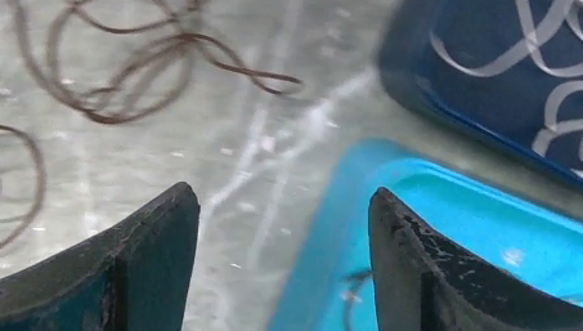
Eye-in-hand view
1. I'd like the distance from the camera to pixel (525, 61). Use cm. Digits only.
27
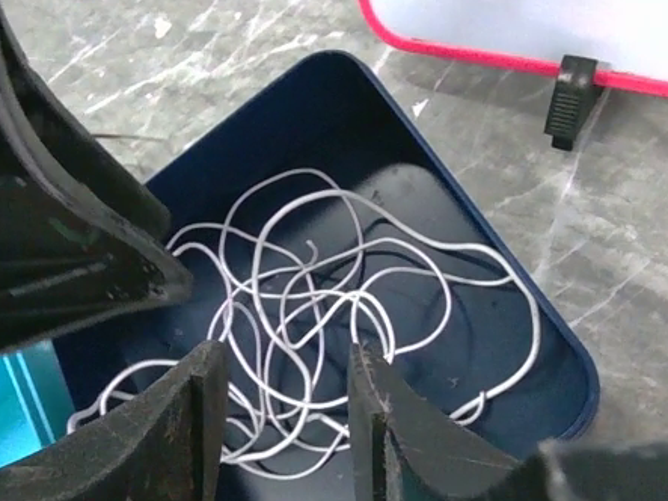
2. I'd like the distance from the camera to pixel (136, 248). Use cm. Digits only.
21
